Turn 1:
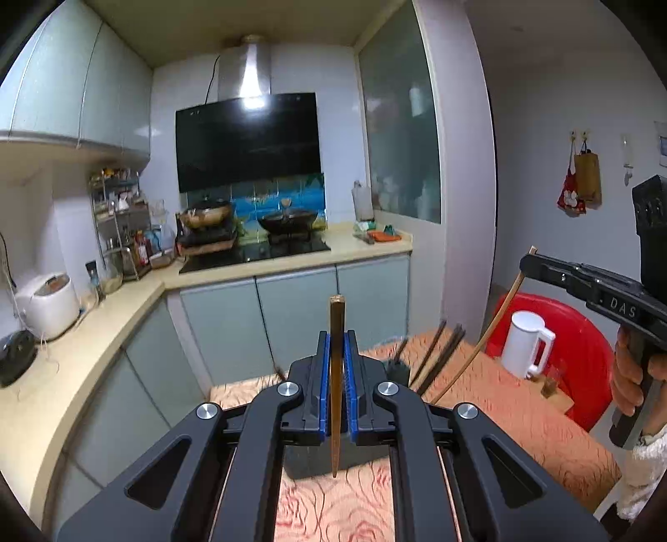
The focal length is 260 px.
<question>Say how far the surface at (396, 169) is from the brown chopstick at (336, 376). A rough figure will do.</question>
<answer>About 133 centimeters</answer>
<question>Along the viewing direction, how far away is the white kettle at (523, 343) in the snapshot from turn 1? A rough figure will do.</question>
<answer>About 67 centimeters</answer>
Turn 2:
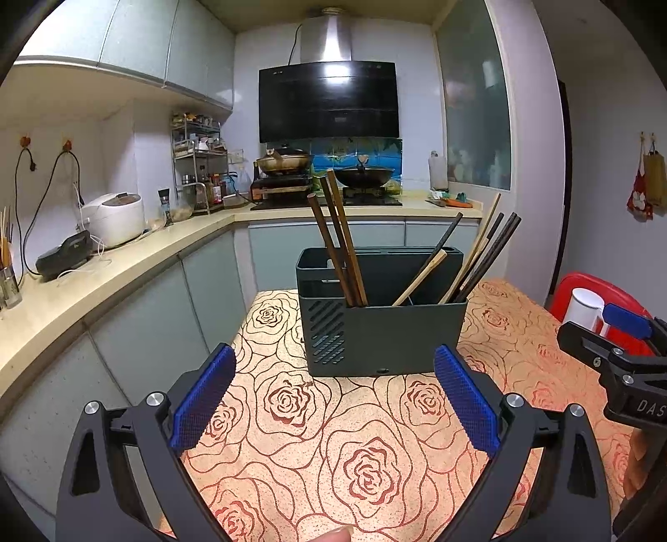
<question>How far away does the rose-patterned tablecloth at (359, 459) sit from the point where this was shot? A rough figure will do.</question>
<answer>About 22 centimeters</answer>
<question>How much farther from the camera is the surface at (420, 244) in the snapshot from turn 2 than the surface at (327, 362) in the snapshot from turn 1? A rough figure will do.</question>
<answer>105 centimeters</answer>
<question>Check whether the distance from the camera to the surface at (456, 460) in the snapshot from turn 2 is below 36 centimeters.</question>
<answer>Yes</answer>
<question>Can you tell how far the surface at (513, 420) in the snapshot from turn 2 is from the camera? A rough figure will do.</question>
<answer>About 6 centimeters</answer>
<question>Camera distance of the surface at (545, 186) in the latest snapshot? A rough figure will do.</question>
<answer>About 73 centimeters</answer>
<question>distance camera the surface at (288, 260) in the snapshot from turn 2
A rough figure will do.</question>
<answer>About 121 centimeters</answer>
